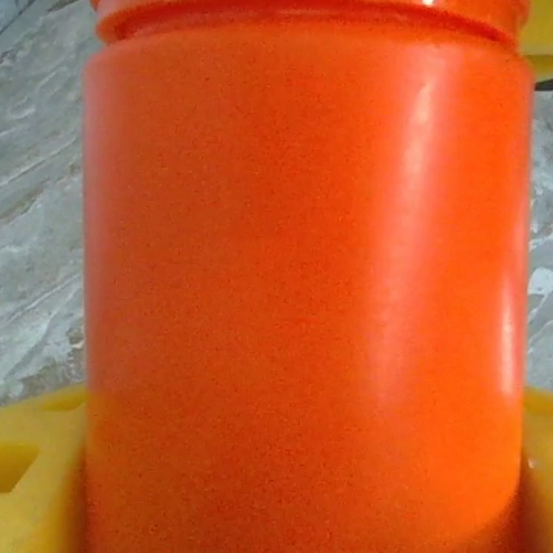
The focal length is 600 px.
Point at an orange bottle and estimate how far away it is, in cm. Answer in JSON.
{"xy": [308, 87], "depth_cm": 5.0}
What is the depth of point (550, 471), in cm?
6.1
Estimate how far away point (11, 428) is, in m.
0.069
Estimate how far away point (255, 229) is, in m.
0.052
